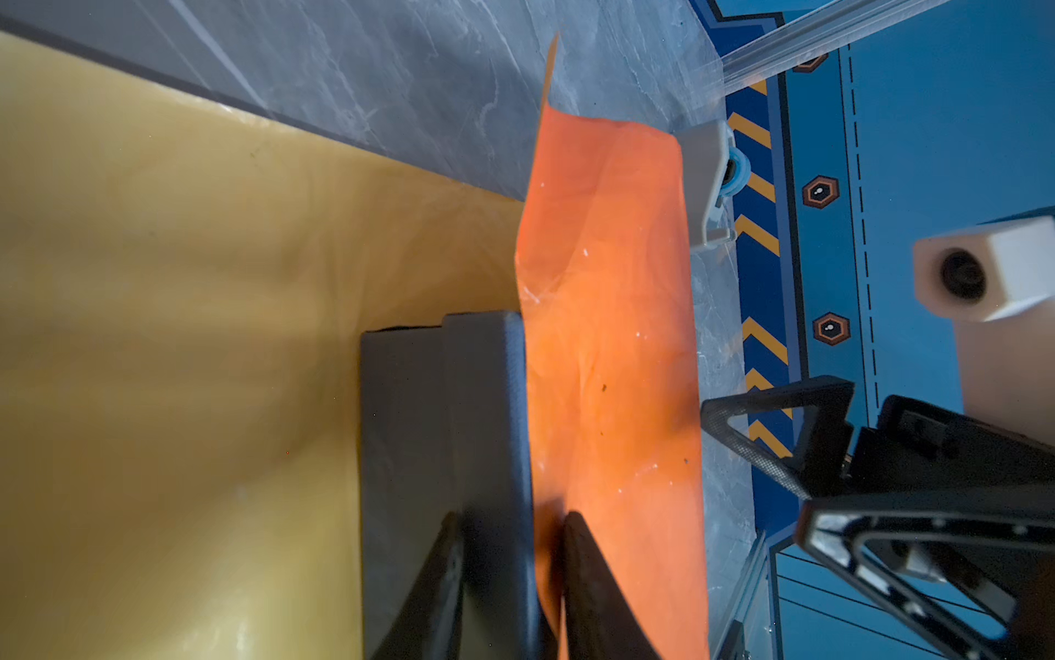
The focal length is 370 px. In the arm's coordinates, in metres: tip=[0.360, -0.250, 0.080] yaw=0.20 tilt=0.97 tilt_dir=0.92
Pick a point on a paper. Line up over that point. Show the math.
Paper: at (610, 342)
Where the gripper would land: (380, 484)
Gap right in the image ≈ 0.033 m
Gap up in the image ≈ 0.046 m
Image right, in the arm's axes = (cos(yaw), sin(yaw)) = (cos(0.20), sin(0.20)) = (0.980, 0.199)
Image up, in the arm's axes = (-sin(yaw), cos(yaw)) = (-0.199, 0.980)
Move = gap right × image right + gap up × image up = 0.033 × (0.980, 0.199) + 0.046 × (-0.199, 0.980) = (0.023, 0.052) m
Target = tip + move = (0.360, -0.250) + (0.023, 0.052) = (0.383, -0.198) m
Distance to move = √(0.023² + 0.052²) = 0.057 m
Lined up before the move (within 0.02 m)? 0.057 ≥ 0.02, so no
